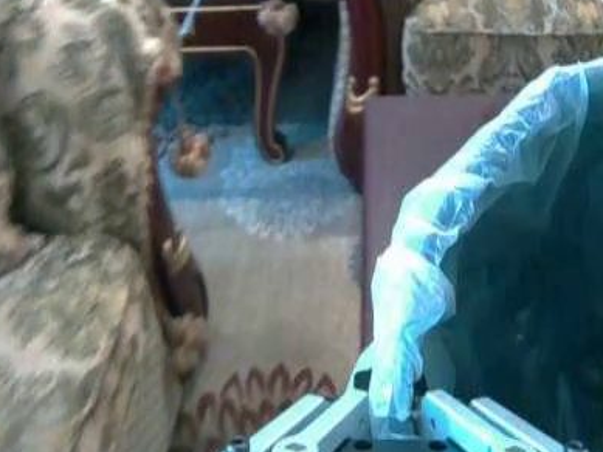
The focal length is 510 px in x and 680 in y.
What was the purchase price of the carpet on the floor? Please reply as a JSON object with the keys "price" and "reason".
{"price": null, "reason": "The purchase price of the carpet cannot be determined from the photo."}

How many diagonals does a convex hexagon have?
A convex hexagon has nine diagonals.

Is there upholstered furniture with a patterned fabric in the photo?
Yes, there is upholstered furniture with a patterned fabric in the photo.

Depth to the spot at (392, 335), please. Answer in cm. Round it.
16cm.

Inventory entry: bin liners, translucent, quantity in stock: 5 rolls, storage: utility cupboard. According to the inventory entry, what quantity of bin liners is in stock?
The inventory entry states that 5 rolls of bin liners are in stock.

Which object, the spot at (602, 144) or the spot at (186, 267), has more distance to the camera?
The spot at (186, 267).

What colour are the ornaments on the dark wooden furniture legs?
The ornaments on the dark wooden furniture legs are gold.

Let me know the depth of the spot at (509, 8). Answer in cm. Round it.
113cm.

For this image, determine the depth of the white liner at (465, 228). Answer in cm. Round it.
17cm.

